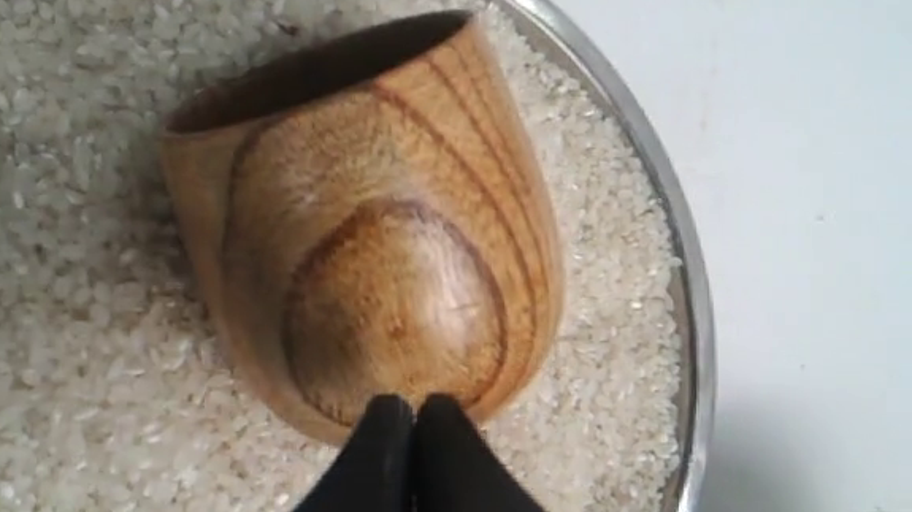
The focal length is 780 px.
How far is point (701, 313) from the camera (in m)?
0.227
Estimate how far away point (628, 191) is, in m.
0.222
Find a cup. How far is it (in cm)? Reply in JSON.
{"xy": [371, 202], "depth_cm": 12.9}
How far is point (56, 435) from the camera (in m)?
0.162
